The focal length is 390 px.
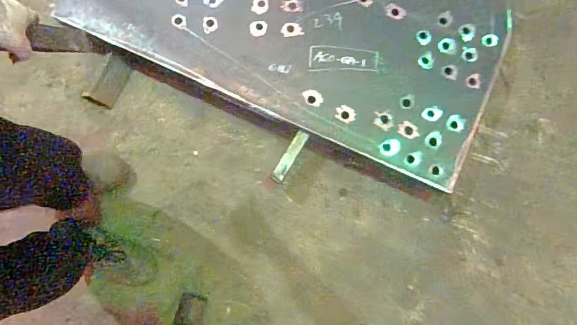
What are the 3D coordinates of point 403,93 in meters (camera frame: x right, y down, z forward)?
(0.313, -0.189, 1.060)

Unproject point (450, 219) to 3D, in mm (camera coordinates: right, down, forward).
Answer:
(463, 161, 1110)

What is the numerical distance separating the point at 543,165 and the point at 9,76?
1.586 meters

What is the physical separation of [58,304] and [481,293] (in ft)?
3.666

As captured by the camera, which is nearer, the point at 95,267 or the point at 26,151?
the point at 26,151

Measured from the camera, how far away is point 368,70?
3.546 feet

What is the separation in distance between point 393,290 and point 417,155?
0.364m

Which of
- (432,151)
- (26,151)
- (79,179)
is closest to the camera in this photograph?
(26,151)

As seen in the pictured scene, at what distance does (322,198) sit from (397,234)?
0.741 ft

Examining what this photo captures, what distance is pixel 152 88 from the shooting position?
3.818ft

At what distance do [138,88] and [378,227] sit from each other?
0.811 m

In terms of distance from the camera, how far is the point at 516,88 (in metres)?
1.193

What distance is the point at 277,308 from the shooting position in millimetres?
1063

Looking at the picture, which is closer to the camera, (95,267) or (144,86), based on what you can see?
(95,267)

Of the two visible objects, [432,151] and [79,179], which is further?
[432,151]

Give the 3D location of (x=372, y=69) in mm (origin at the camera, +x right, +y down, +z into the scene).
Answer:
(234, -259, 1080)

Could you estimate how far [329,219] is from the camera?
1.097 meters

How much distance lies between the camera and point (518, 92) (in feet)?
3.915

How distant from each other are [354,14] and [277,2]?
227 mm

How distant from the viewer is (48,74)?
1.176 metres

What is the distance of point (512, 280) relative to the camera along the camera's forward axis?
1069mm

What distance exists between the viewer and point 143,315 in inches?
40.29

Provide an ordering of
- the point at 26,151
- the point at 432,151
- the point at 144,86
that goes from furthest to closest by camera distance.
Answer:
the point at 144,86 > the point at 432,151 > the point at 26,151
